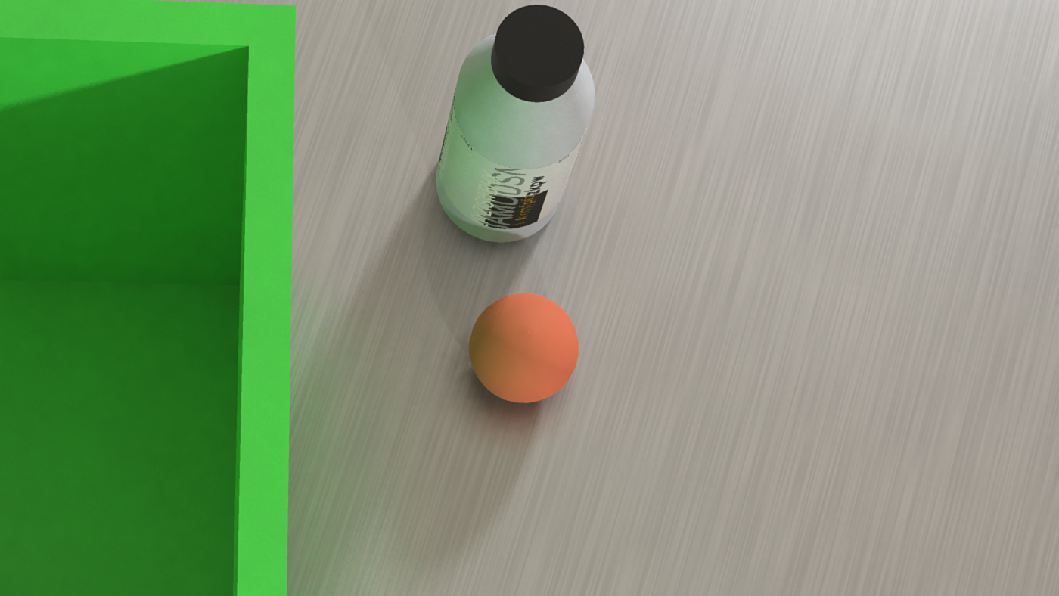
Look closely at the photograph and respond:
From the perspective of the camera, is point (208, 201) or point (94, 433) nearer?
point (208, 201)

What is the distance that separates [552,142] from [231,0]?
17.1 centimetres

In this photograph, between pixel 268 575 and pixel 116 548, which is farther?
pixel 116 548

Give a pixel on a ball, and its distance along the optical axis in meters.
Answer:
[523,348], 0.935 meters

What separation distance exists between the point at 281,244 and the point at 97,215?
0.170 m

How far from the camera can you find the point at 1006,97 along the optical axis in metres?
1.031

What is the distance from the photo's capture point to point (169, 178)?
863 millimetres

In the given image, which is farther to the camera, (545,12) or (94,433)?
(94,433)

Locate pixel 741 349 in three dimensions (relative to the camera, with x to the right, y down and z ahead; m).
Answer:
(0.079, 0.019, 0.985)

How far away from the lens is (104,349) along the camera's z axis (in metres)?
0.954

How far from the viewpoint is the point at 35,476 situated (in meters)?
0.936

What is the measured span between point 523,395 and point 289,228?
215 mm

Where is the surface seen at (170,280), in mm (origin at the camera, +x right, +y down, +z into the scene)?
(-131, -6, 961)

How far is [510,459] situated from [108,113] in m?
0.226

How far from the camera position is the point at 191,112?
81.0cm

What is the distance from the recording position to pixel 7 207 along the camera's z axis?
88.7 centimetres

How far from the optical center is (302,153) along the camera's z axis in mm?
990

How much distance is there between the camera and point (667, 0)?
1.028 meters
